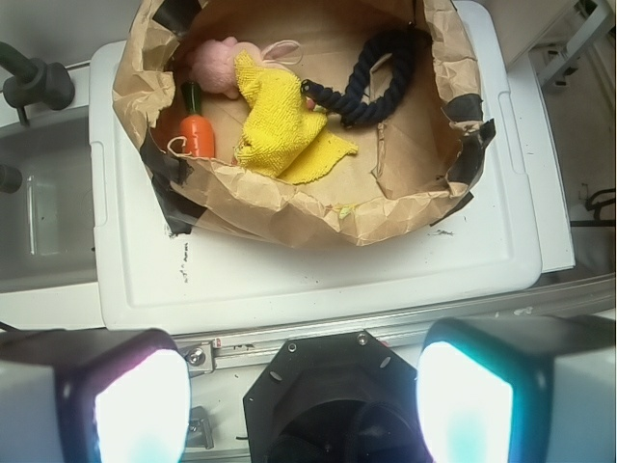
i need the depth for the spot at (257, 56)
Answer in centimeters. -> About 26.3 centimeters.
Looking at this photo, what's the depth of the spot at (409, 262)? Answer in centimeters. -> About 28.2 centimeters.
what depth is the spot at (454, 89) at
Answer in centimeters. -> About 20.1 centimeters.
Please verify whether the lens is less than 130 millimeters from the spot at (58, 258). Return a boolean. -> False
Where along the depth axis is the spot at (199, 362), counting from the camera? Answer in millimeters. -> About 280 millimeters.
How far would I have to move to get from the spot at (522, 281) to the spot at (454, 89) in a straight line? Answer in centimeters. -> About 19.0 centimeters.
